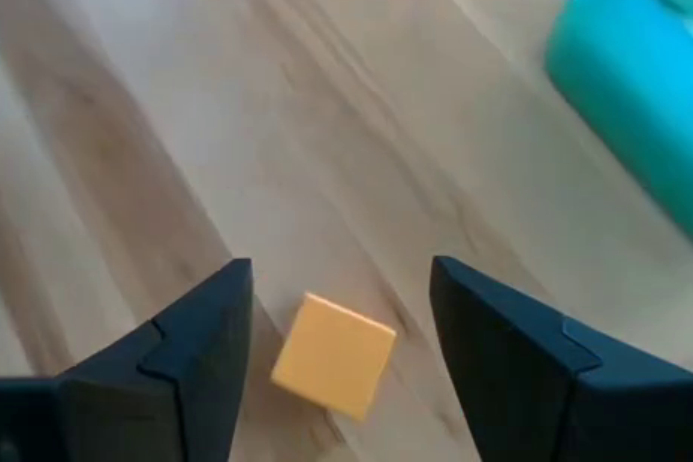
range to the orange block: 147 mm
the orange block grasp width: 30 mm
the green bin depth estimate: 148 mm
